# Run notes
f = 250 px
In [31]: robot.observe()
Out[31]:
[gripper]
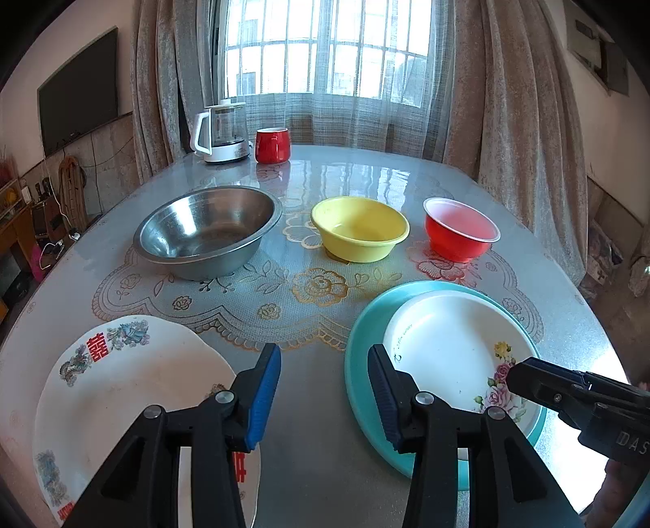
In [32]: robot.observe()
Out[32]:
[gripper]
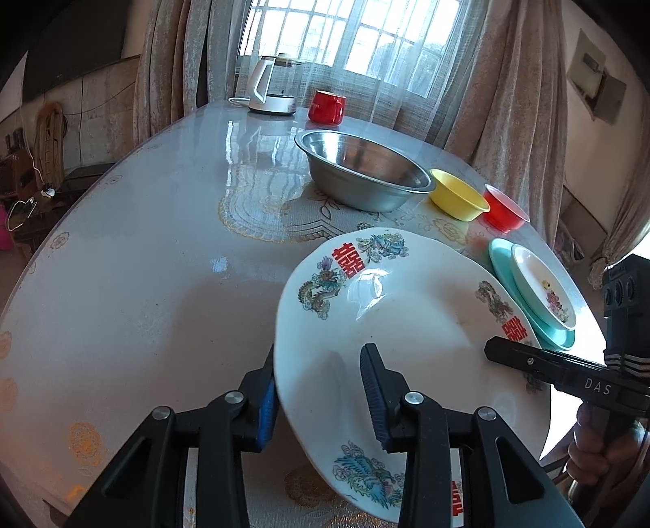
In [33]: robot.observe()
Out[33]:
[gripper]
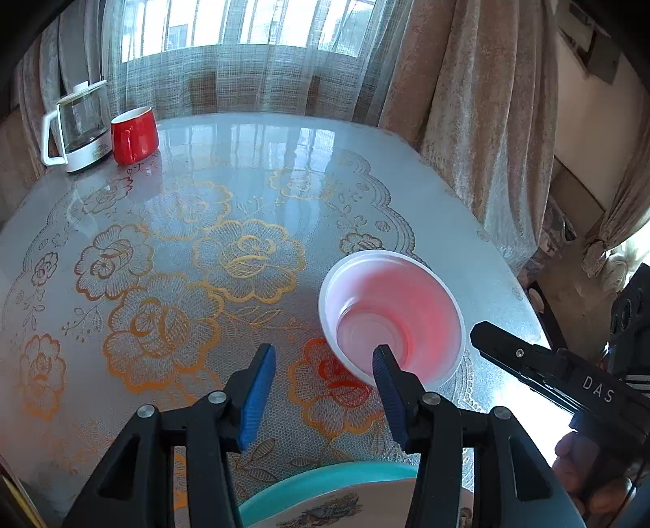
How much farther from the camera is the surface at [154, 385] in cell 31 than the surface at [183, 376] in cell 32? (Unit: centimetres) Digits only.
3.3
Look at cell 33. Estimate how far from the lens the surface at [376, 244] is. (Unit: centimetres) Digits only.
28.7
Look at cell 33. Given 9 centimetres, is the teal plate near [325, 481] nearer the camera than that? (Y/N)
N
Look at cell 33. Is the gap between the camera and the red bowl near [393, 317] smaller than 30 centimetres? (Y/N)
Y
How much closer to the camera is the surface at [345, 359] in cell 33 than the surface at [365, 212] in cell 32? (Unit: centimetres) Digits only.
13.0
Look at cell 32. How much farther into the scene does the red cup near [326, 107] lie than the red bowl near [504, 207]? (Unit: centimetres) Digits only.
16.3
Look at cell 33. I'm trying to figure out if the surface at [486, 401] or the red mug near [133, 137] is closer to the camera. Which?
surface at [486, 401]
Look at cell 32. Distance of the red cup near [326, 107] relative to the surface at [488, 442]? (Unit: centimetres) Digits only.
66.6
